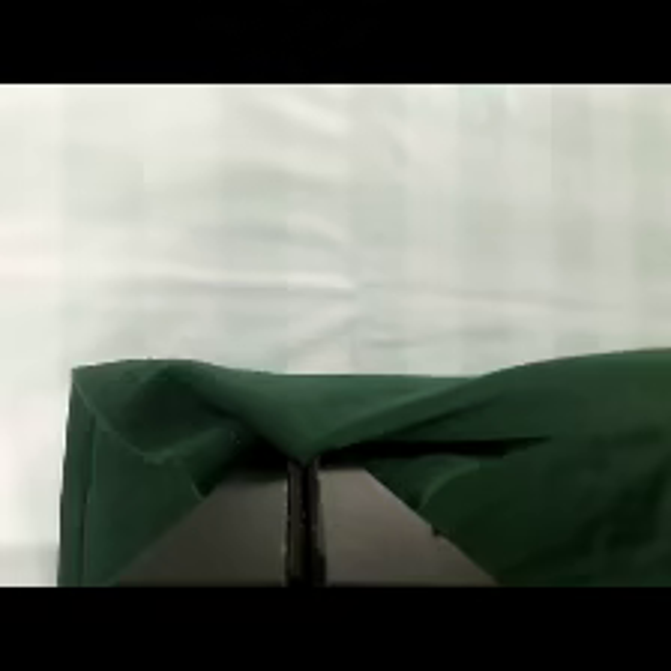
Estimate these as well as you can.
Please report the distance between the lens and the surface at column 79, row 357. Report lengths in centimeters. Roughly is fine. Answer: 34 centimeters.
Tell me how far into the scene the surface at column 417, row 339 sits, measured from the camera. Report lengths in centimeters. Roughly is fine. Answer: 43 centimeters.
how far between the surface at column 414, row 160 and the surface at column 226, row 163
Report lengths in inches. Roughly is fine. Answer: 5 inches.
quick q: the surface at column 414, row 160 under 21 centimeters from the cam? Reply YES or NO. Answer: NO.
